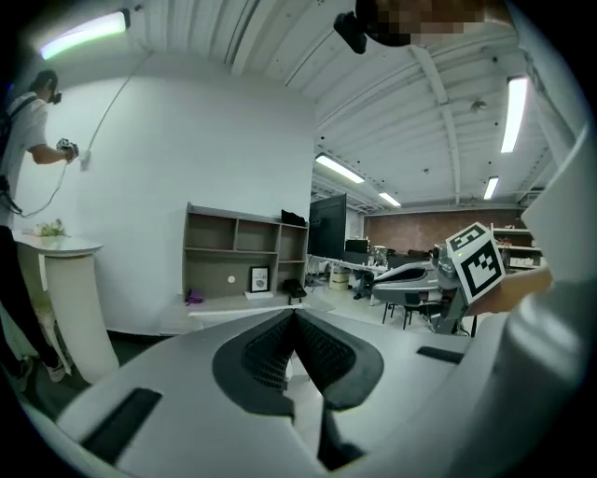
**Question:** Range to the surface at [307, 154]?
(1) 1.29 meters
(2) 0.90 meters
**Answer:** (1) 1.29 meters

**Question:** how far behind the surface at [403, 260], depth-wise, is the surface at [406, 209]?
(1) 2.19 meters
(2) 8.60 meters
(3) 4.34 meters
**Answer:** (1) 2.19 meters

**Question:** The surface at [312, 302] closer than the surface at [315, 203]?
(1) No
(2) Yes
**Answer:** (2) Yes

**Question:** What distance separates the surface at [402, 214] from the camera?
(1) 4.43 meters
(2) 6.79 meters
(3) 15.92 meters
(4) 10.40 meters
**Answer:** (1) 4.43 meters

